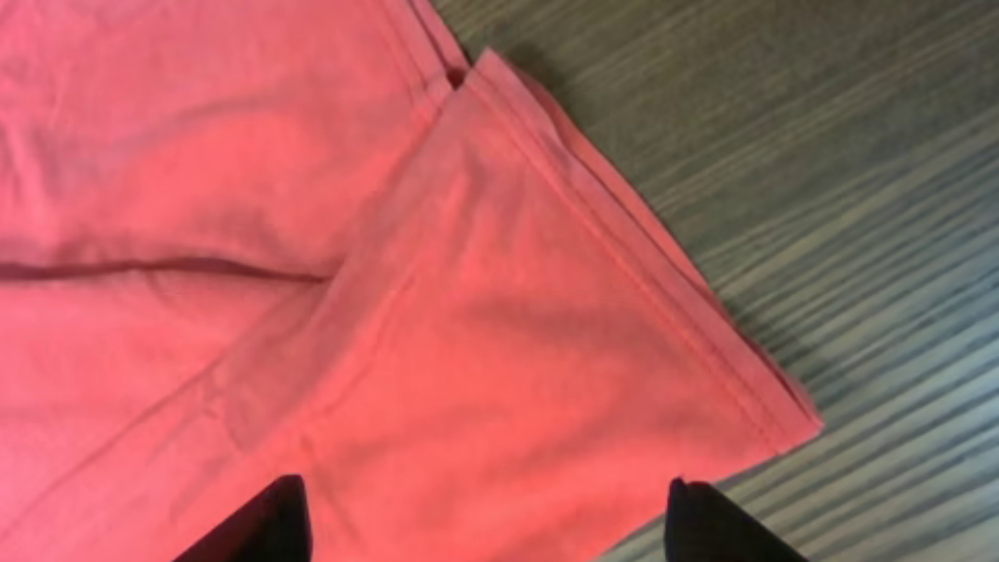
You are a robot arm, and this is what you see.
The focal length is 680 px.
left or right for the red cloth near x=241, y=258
left
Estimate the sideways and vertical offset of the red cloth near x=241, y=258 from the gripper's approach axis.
left 10.2 cm and down 3.5 cm
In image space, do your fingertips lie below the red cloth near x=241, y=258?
yes
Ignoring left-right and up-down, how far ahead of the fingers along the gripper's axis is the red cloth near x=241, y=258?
about 16.5 cm
